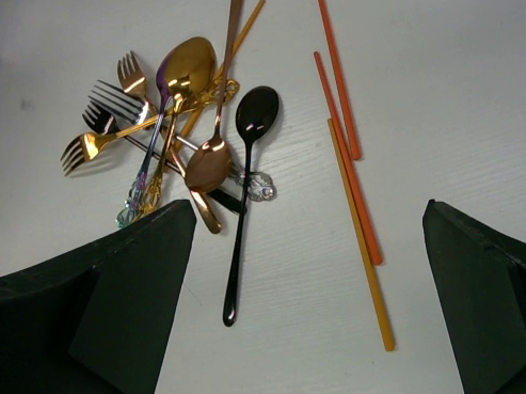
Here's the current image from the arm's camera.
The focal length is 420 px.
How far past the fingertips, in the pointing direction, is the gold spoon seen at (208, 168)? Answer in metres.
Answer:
0.139 metres
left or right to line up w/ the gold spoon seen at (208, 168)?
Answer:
Left
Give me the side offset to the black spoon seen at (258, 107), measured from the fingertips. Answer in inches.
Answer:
1.7 inches left
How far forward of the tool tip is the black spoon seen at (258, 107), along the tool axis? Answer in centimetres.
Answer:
18.7 centimetres
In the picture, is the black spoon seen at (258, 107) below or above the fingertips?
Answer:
Above
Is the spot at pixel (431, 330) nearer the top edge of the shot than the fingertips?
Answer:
No
